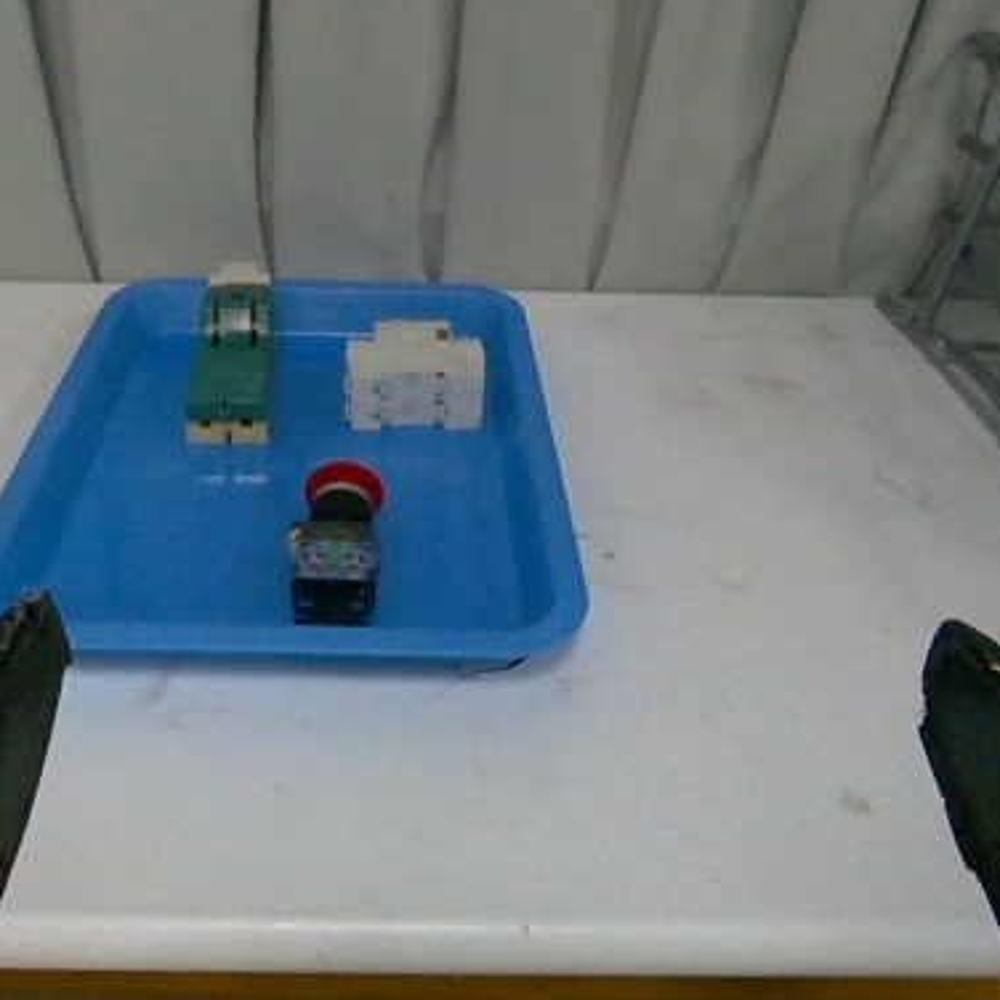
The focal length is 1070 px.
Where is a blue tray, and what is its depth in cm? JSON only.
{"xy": [152, 533], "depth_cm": 51.6}
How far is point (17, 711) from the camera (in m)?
0.089
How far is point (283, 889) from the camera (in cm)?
35.6
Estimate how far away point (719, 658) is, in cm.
45.6
